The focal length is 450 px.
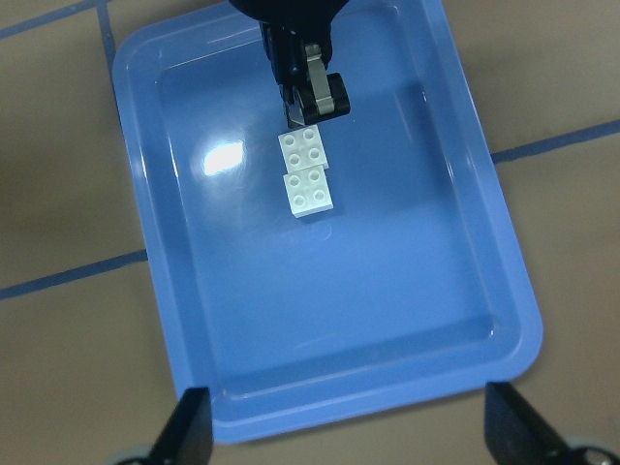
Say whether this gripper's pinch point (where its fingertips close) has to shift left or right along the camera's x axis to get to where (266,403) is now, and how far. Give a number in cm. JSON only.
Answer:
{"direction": "left", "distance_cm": 4.6}

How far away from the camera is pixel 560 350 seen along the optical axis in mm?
332

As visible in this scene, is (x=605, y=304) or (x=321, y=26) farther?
(x=605, y=304)

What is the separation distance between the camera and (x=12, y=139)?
408 millimetres

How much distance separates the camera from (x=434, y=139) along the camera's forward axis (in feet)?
1.18

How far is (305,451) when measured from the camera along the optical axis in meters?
0.35

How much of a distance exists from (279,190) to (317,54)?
141 millimetres

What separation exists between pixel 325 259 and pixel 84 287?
0.21 metres

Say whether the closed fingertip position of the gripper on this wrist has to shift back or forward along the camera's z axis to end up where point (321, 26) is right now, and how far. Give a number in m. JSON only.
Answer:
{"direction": "forward", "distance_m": 0.074}

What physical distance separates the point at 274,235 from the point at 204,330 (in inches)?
3.72

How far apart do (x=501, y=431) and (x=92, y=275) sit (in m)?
0.35

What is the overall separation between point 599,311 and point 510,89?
183 millimetres

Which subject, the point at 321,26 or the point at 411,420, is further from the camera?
the point at 411,420

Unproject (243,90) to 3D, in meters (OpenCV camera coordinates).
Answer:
(-0.058, -0.121, 0.385)

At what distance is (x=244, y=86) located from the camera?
0.39 meters

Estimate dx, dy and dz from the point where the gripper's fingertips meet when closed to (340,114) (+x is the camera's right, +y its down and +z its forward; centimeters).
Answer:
(0.4, -12.4, 9.3)

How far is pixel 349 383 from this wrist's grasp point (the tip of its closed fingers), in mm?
182

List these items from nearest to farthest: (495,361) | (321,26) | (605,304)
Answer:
(321,26) → (495,361) → (605,304)

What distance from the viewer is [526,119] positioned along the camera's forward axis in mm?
354

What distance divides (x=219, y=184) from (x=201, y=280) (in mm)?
81

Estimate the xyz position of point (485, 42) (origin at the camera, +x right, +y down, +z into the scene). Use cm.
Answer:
(14.1, -15.5, 36.5)

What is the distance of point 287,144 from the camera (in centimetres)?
35.1

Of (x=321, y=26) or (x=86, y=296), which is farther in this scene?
(x=86, y=296)

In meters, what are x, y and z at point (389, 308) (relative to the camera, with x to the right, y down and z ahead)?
(0.060, 0.059, 0.350)

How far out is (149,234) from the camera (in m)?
0.35

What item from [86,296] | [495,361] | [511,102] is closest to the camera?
[495,361]

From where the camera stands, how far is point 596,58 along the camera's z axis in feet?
1.16
